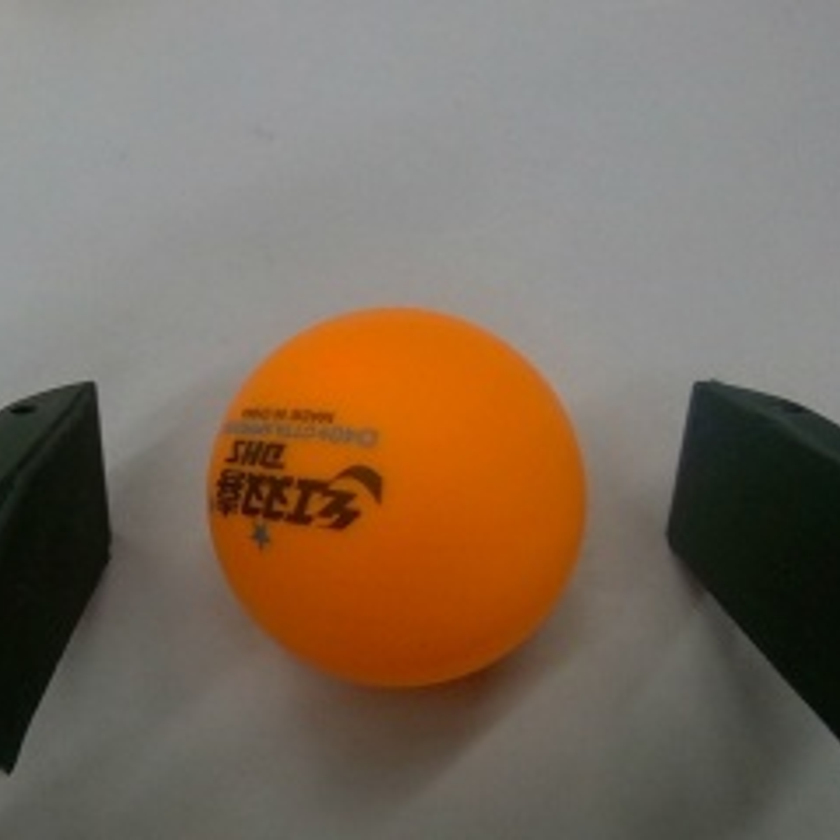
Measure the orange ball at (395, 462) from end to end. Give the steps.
Actual size: about 3.7 cm
Endpoints: (395, 309), (395, 684)
Size in the image = 684 - 309 = 375 px
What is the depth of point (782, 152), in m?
0.133
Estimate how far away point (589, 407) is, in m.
0.111
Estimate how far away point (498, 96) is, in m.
0.140
